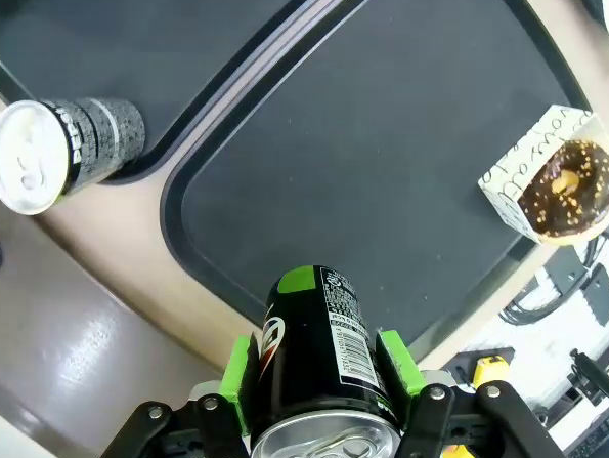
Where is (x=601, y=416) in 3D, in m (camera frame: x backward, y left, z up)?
(-0.588, -0.705, -0.435)

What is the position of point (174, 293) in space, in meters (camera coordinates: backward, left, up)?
(-0.285, 0.106, -0.051)

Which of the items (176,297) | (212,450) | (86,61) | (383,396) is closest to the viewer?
(212,450)

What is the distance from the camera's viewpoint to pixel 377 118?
0.836ft

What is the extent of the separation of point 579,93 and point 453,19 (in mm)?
141

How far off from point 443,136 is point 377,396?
0.22m

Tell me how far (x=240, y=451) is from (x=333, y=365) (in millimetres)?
43

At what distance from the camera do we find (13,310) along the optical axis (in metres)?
0.27

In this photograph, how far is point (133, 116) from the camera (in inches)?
8.64

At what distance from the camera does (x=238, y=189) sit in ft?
0.86

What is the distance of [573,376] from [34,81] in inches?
34.56

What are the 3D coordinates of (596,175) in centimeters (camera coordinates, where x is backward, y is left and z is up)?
(-20.4, -20.6, 4.2)

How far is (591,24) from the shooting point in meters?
0.24

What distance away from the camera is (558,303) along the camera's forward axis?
0.51 meters

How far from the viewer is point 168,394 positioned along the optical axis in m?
0.32

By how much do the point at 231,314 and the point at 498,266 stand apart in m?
0.24

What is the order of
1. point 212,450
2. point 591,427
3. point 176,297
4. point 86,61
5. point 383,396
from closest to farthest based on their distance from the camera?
point 212,450 < point 383,396 < point 86,61 < point 176,297 < point 591,427

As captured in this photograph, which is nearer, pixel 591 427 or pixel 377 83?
pixel 377 83

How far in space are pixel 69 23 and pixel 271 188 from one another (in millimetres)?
206

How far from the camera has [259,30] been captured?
226mm

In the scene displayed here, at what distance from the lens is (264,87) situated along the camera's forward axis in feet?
0.79

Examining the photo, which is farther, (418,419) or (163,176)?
(163,176)

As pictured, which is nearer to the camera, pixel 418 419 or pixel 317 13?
pixel 418 419
